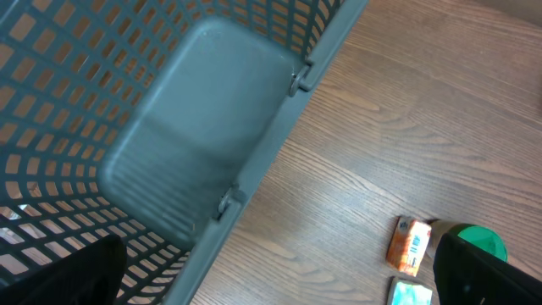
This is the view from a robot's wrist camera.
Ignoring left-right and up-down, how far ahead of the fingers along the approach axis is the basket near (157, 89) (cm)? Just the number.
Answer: 39.3
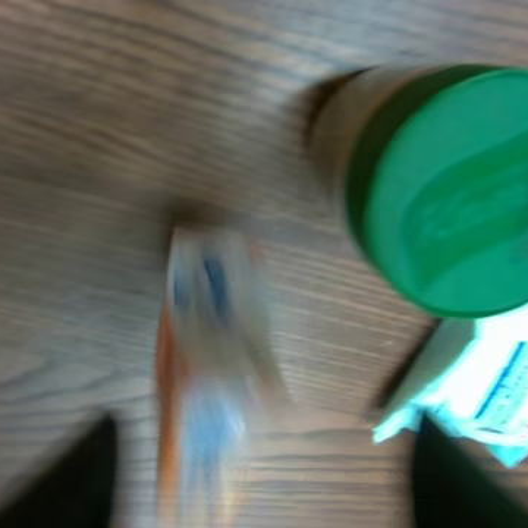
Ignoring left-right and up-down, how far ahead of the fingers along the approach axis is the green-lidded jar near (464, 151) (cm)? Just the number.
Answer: 4.4
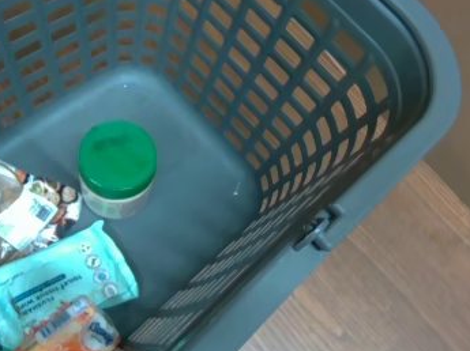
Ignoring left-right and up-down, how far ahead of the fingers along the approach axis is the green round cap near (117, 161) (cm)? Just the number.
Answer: 27.7
